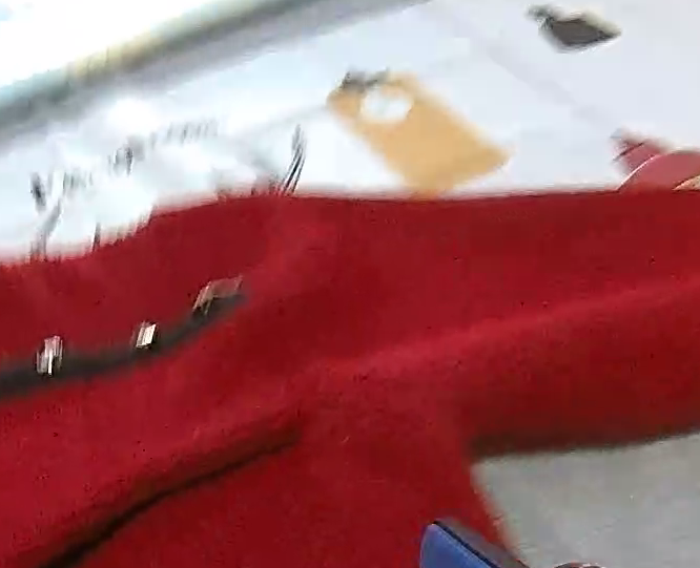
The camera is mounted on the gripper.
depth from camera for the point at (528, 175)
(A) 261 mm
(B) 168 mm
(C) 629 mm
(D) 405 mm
D
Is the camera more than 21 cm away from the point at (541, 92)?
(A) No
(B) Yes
B
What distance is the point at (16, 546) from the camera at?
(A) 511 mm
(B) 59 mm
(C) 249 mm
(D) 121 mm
C
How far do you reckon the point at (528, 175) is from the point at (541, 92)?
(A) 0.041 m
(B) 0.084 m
B
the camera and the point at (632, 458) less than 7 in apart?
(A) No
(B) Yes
A
